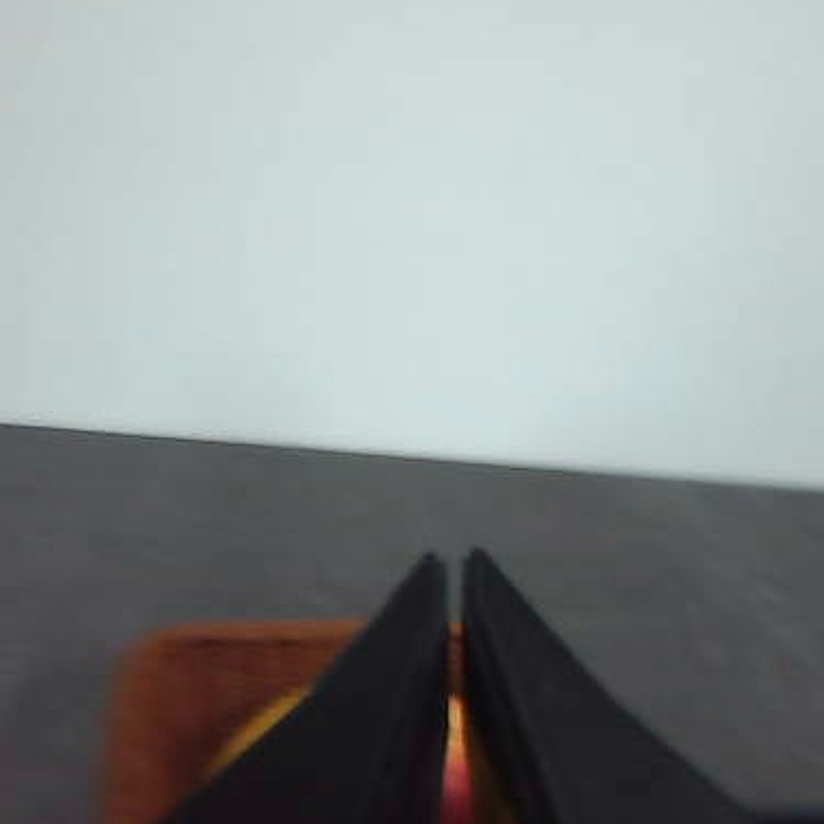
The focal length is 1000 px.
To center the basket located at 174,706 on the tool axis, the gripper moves 14.0 centimetres left and 27.2 centimetres down.
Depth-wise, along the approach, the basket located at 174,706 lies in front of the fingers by 29.6 centimetres.
